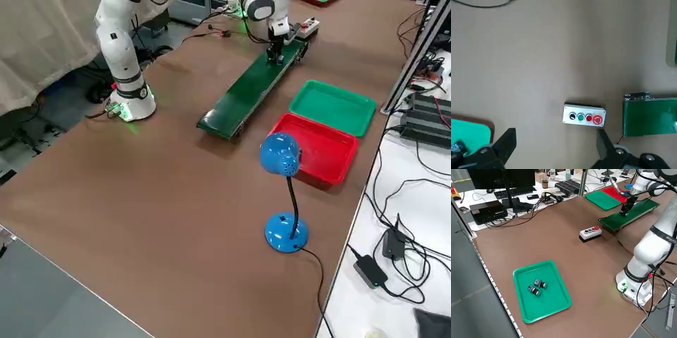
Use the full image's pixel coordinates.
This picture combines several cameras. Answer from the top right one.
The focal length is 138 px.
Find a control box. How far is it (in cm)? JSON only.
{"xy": [584, 114], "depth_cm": 55.2}
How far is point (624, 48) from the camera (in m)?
0.59
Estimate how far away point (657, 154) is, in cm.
66.0
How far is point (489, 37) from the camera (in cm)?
56.6
